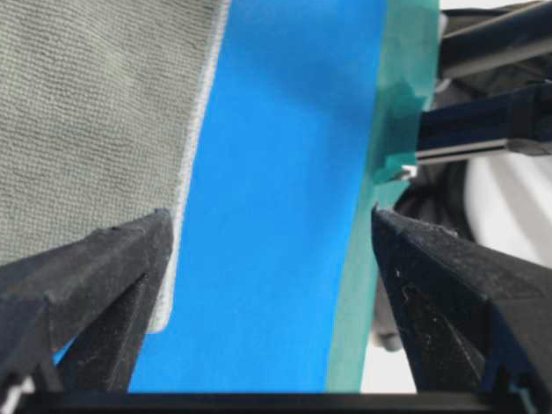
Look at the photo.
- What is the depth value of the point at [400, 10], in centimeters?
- around 32.6 cm
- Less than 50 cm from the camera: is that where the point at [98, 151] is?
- yep
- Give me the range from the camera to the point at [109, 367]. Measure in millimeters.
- around 117 mm
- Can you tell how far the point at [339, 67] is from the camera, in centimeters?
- around 29.8 cm
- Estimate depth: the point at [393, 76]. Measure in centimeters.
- around 32.1 cm
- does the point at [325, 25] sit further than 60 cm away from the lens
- nope
